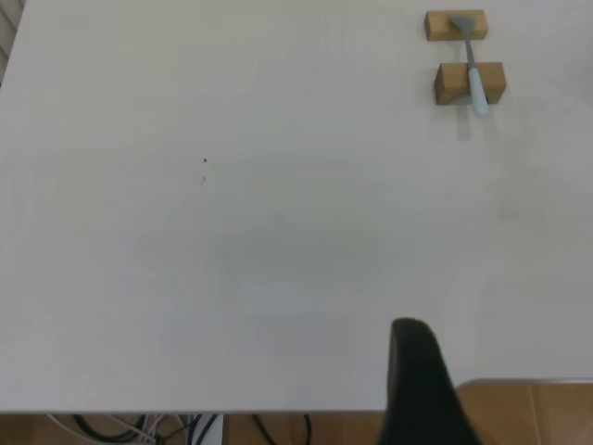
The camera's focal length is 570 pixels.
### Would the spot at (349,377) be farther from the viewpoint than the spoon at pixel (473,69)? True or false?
False.

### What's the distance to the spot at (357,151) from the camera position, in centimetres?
56.9 centimetres.

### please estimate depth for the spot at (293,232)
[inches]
21.0 inches.

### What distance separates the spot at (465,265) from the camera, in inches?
20.4 inches.

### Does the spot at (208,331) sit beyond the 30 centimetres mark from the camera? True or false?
True.

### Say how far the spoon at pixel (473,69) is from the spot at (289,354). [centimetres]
32.9 centimetres.

